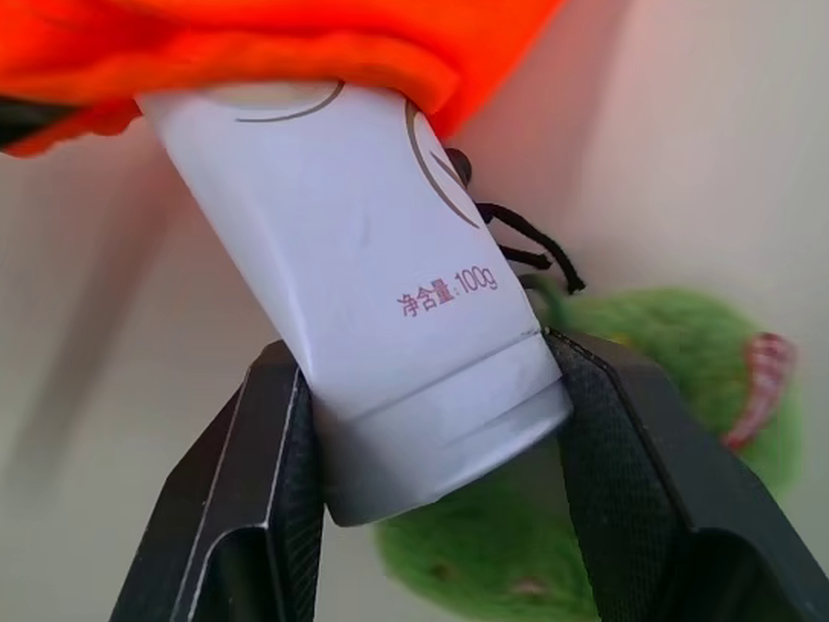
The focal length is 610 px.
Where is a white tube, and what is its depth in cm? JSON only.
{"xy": [333, 199], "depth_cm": 8.7}
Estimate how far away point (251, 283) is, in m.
0.088
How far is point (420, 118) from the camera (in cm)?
10.0
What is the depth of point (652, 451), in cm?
6.3
